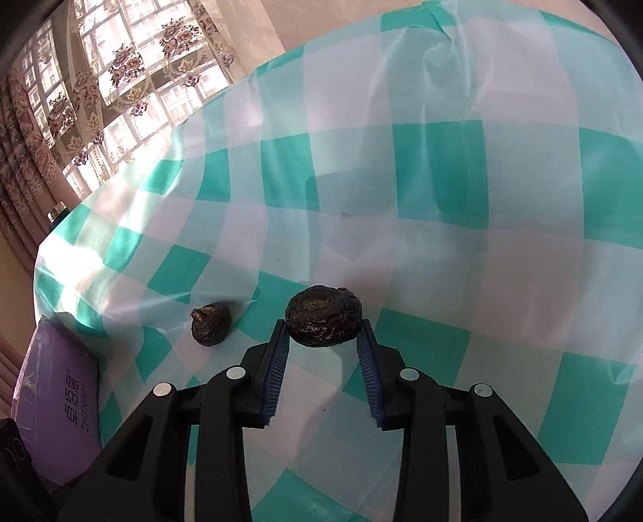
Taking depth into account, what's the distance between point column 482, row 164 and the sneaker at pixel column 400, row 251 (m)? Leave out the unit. Not in frame
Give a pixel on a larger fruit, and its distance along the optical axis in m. column 324, row 315, 0.110 m
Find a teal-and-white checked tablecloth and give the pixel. column 442, row 169
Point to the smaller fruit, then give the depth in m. column 211, row 323, 0.183 m
